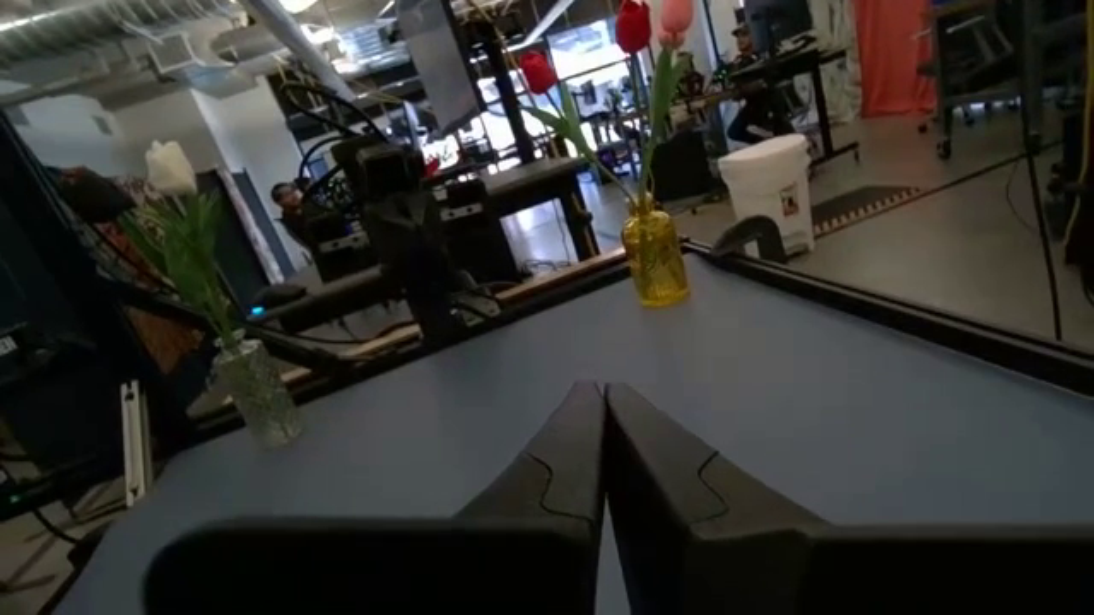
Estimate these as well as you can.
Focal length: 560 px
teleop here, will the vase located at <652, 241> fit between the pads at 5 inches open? yep
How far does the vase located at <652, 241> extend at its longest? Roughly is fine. 5 inches
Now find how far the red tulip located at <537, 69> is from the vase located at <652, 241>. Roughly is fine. 9 inches
